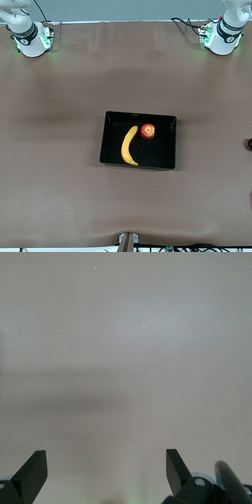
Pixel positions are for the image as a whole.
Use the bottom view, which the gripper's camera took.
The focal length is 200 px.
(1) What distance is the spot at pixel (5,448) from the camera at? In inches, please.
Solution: 26.3in
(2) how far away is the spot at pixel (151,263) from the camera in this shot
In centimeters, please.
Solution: 57.2cm
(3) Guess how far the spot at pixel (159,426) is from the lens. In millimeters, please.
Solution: 658mm
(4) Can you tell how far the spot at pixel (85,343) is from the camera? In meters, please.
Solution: 0.610m
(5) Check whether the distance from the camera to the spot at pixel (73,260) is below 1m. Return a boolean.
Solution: True
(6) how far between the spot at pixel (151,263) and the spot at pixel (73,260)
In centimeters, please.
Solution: 22.0cm
